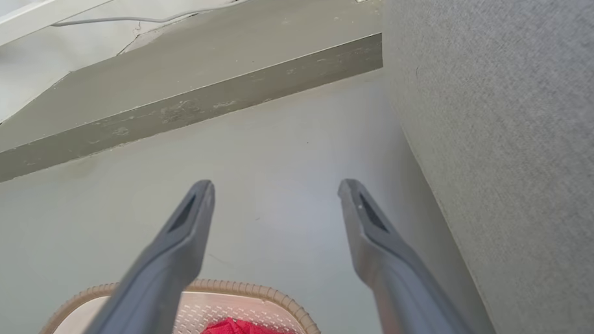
How far away from the viewer does the spot at (x=485, y=26) sit in millimeters? A rough figure will do. Use a full sentence.
The spot at (x=485, y=26) is at a depth of 190 millimeters.
which is nearer, the spot at (x=359, y=309) or the spot at (x=92, y=129)
Use a full sentence.
When the spot at (x=359, y=309) and the spot at (x=92, y=129) are compared by distance to the camera, the closer is the spot at (x=359, y=309).
What's the as-the-crow-flies distance from the spot at (x=446, y=211) to the spot at (x=78, y=10) in millimeters? A rough figure will do. Use a full sentence.
From the spot at (x=446, y=211) to the spot at (x=78, y=10) it is 668 millimeters.
What's the range from the camera to the spot at (x=78, y=10) in millimeters? A rough figure will do. Use a full sentence.
The spot at (x=78, y=10) appears at a camera distance of 534 millimeters.
What depth does the camera see the spot at (x=558, y=210) at in millimeters? A rough figure will do. Use a full sentence.
The estimated depth of the spot at (x=558, y=210) from the camera is 153 millimeters.
in the picture how much farther away the spot at (x=446, y=211) is than the spot at (x=556, y=183)
(in millimeters) A rough figure will do. Use a full sentence.
The front-to-back separation from the spot at (x=556, y=183) back to the spot at (x=446, y=211) is 126 millimeters.
